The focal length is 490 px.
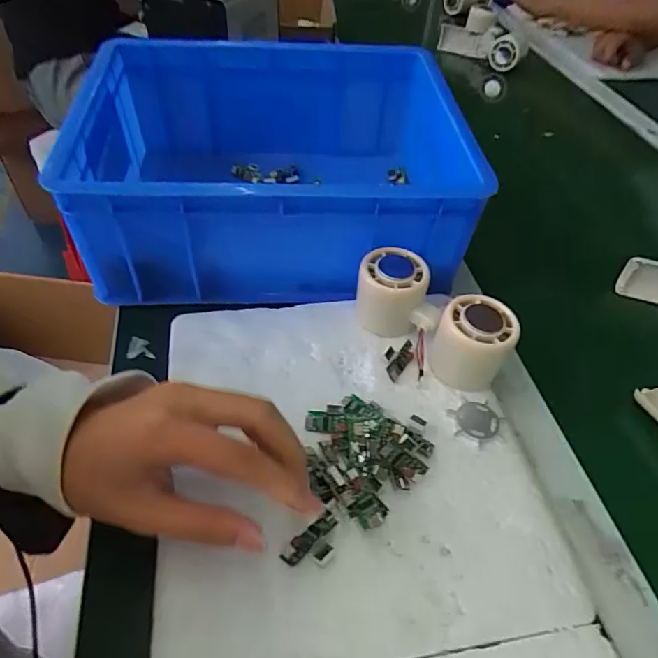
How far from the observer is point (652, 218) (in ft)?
4.488

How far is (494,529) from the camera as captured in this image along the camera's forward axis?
31.1 centimetres

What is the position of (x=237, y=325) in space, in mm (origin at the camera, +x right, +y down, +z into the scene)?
(-79, -3, 421)

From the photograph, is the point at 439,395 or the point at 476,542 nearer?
the point at 476,542

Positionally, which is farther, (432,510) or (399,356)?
(399,356)

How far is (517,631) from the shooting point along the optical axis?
0.274 metres

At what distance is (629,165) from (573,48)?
0.330 m

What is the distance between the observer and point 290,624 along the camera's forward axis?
0.892 ft

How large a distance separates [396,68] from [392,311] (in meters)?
0.274

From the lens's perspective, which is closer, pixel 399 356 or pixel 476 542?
pixel 476 542

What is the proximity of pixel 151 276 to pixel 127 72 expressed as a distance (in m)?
0.237

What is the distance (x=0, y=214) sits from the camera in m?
1.434

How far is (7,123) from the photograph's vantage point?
102.5 cm

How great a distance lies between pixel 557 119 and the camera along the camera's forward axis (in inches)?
43.63

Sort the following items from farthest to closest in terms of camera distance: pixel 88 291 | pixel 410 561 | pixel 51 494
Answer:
pixel 88 291
pixel 410 561
pixel 51 494

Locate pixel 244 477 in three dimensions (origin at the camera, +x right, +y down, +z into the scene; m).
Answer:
(-0.042, 0.074, 0.241)

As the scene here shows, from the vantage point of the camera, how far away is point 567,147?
1.227 meters

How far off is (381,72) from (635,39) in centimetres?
75.2

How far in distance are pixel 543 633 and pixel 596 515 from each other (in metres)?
0.095

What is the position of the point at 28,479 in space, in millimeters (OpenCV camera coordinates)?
(-160, 80, 259)

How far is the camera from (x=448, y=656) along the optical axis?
0.264m

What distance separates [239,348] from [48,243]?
53.71 inches

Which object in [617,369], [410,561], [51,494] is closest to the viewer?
[51,494]
